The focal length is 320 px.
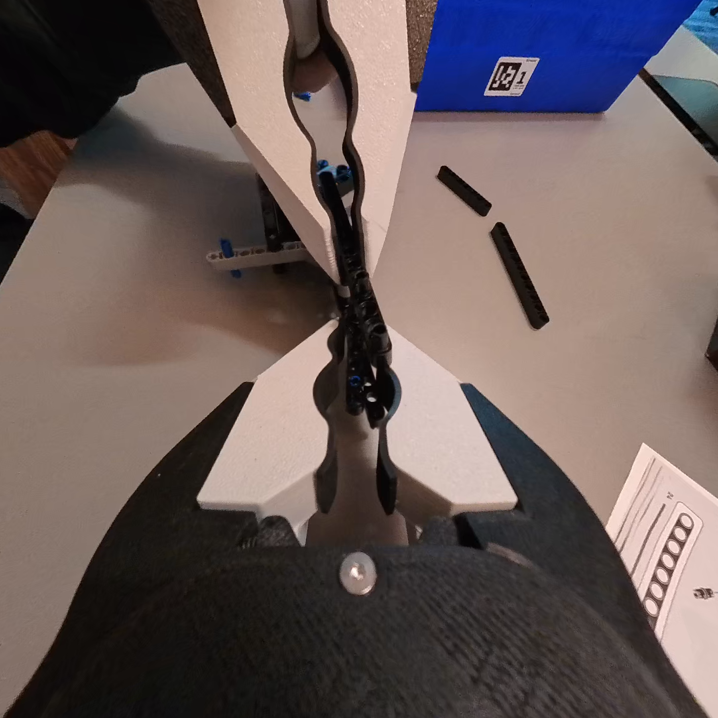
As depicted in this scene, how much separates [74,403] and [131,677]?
0.515 feet

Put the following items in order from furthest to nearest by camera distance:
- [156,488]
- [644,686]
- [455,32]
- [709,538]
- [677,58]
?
[677,58] → [455,32] → [709,538] → [156,488] → [644,686]

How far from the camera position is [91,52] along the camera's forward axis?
0.546 feet

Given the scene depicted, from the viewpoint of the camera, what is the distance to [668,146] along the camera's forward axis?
12.81 inches

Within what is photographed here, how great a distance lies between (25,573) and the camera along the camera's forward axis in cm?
12.5

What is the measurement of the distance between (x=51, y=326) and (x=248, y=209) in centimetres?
13.3

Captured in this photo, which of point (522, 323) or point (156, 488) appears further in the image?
point (522, 323)

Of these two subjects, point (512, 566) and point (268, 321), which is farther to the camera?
point (268, 321)

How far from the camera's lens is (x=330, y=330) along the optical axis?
0.119 m

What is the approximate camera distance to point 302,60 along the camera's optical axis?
0.138 meters

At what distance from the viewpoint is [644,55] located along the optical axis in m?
0.285

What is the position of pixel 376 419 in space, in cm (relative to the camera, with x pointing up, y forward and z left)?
(-2.4, 12.8, -0.7)

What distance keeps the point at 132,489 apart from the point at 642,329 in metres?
0.308

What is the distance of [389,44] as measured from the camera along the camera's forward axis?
0.100 m

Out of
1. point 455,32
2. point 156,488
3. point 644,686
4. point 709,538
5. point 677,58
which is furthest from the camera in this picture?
point 677,58

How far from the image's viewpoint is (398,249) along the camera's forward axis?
0.222 metres

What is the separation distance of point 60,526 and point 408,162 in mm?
314

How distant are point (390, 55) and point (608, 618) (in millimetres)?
150

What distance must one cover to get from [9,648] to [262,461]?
0.137 meters

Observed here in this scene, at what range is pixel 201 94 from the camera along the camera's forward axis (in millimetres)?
272

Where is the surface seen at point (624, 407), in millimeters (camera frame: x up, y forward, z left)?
(-27, 188, -154)

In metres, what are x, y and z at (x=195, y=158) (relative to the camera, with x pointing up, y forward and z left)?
(0.152, 0.236, 0.123)
